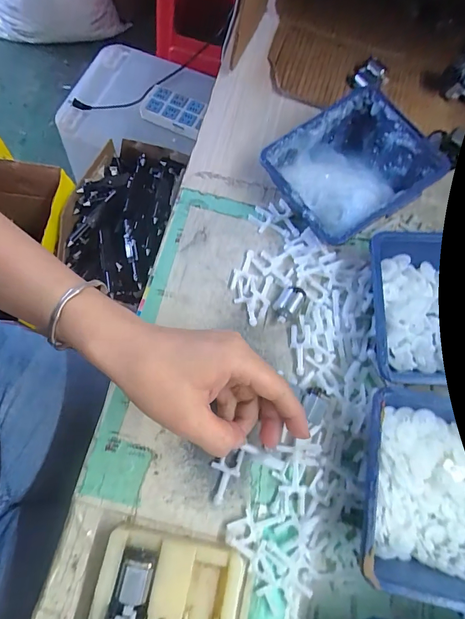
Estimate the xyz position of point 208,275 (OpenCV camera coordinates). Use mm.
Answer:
(-22, -30, 319)

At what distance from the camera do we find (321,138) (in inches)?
13.29

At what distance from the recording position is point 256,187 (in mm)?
355

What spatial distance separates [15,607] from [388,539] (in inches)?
11.67

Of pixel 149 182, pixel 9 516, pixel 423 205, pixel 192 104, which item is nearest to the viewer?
pixel 9 516

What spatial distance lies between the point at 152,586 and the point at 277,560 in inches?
3.32

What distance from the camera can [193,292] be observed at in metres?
0.310

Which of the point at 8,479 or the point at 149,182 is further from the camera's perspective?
the point at 149,182

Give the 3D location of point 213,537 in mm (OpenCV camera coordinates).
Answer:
(-14, 163, 251)

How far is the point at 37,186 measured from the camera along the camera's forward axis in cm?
69.8

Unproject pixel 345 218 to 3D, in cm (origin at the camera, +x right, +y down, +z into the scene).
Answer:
(9.8, -7.9, 31.7)

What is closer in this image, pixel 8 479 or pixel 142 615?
pixel 142 615

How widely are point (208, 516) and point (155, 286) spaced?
0.606 feet

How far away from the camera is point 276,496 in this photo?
0.258 m

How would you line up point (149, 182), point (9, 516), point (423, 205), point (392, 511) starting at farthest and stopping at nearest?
point (149, 182) > point (423, 205) > point (9, 516) > point (392, 511)

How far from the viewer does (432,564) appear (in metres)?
0.238

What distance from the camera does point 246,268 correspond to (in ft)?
1.054

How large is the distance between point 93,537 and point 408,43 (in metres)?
0.598

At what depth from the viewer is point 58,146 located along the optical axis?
1276 millimetres

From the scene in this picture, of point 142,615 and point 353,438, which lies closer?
point 142,615

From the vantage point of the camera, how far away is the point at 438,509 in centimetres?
25.3

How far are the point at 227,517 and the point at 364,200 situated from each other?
0.283m

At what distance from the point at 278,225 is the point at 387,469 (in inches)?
8.65
